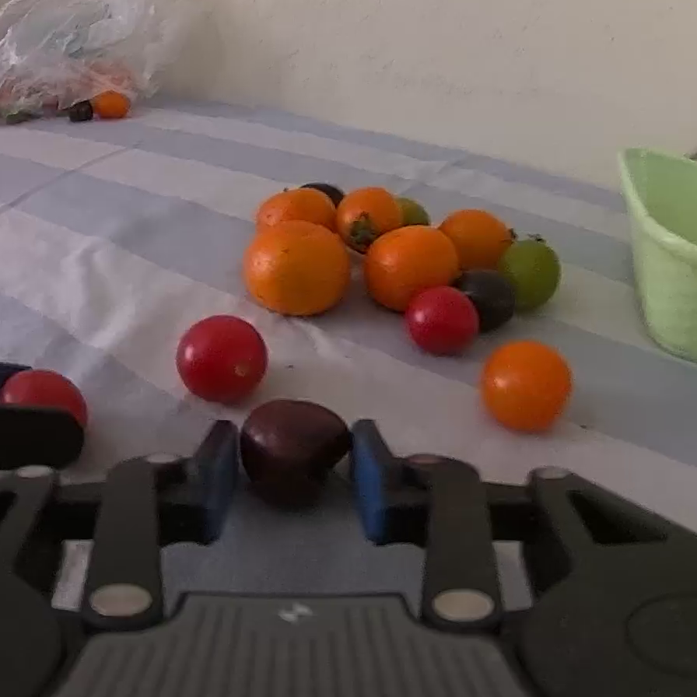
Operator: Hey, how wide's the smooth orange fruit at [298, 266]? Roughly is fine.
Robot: 4 centimetres.
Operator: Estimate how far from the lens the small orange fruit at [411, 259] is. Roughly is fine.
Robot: 22 centimetres.
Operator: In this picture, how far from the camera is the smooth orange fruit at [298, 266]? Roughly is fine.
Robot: 22 centimetres.
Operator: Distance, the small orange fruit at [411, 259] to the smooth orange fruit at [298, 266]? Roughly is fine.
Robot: 4 centimetres.
